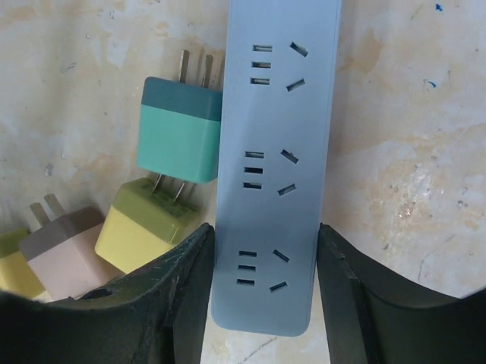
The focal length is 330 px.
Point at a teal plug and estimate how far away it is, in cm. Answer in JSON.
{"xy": [182, 129], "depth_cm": 15.5}
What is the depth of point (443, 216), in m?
0.166
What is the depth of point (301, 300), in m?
0.135
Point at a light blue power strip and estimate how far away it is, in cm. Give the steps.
Pixel: (270, 167)
Opposite edges: (219, 161), (325, 169)
Apparent span = sqrt((325 - 219)^2 + (169 - 161)^2) = 106 px
Physical span ≈ 4.1 cm
Distance from the camera = focal length * physical span / apparent span = 330 * 4.1 / 106 = 12.8 cm
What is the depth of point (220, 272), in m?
0.135
